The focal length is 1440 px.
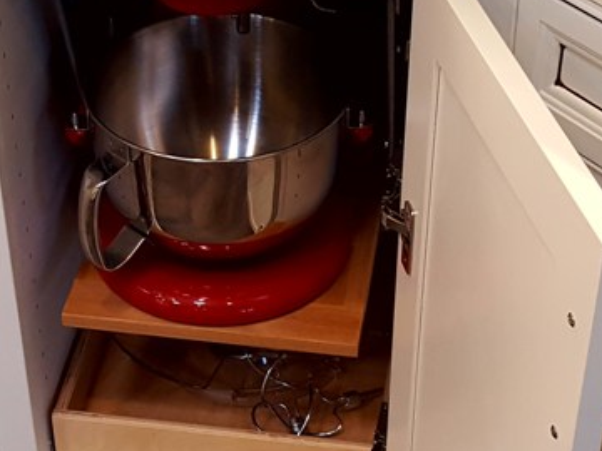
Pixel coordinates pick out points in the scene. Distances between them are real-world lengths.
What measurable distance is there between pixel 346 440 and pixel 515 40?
0.55 m

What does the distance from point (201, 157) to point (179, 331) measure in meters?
0.19

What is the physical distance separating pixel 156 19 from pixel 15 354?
39 centimetres

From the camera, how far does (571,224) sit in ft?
2.61

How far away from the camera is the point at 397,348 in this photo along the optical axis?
1281 mm

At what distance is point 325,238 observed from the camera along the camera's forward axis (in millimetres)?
1488

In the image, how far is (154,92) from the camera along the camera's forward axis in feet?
4.95

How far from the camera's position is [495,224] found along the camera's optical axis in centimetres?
94

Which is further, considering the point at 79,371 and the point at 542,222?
the point at 79,371

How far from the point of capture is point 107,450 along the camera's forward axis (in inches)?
57.9

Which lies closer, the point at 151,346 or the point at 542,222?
the point at 542,222

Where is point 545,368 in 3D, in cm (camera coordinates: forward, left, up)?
(87, -15, -9)

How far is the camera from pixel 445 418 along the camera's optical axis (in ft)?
3.71

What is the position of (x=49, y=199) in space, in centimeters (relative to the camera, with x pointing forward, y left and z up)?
(142, 25, 3)

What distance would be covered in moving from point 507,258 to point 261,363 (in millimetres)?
682

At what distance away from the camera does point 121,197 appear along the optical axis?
140 centimetres

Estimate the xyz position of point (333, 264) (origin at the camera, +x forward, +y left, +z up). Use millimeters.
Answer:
(1461, -32, -40)

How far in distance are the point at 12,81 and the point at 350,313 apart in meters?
0.41

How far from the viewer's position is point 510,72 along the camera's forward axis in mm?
889

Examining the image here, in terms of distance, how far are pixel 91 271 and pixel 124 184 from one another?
0.41 feet
